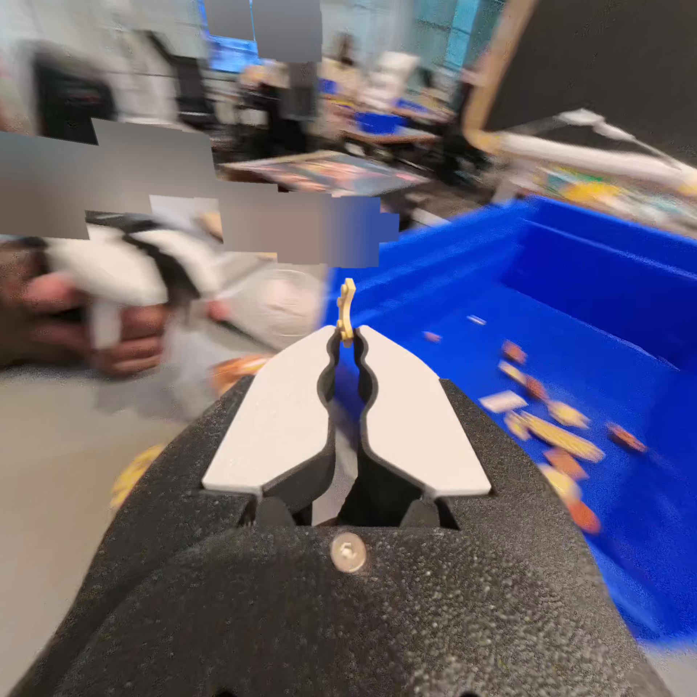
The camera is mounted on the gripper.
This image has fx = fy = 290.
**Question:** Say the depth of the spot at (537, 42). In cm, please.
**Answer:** Approximately 36.5 cm

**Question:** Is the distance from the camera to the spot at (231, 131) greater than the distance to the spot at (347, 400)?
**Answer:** Yes

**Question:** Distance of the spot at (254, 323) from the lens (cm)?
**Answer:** Approximately 30.7 cm

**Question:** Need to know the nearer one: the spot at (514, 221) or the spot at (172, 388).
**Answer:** The spot at (172, 388)

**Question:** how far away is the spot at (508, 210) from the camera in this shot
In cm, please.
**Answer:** Approximately 28.7 cm

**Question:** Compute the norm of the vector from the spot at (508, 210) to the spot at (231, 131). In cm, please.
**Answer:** Approximately 461.7 cm

